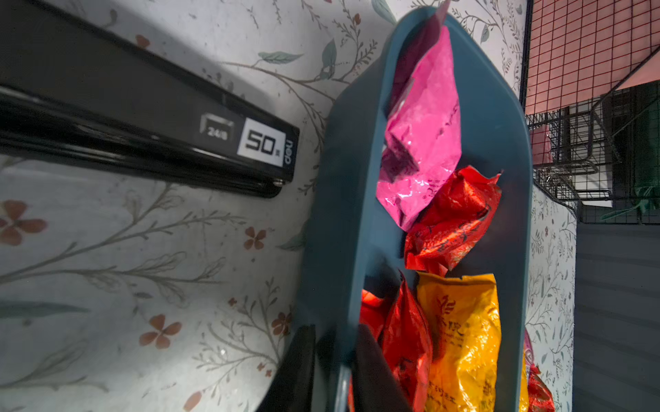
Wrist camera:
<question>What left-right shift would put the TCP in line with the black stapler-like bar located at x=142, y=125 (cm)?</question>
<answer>Just about 5.3 cm left.</answer>
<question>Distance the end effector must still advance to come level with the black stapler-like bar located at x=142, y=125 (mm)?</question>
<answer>7 mm forward.</answer>
